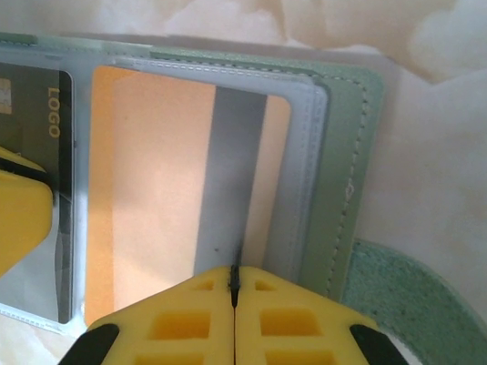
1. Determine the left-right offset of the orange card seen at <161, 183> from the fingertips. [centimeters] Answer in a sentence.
Measured sideways from the fingers, the position of the orange card seen at <161, 183> is 2.1 centimeters left.
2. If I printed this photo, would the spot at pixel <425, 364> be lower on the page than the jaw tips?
Yes.
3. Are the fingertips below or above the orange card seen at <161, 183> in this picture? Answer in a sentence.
In the picture, the fingertips are below the orange card seen at <161, 183>.
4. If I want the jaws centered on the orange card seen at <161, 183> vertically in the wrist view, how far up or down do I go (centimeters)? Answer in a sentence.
To bring the jaws onto the orange card seen at <161, 183> vertically in the wrist view, the gripper should travel 2.1 centimeters up.
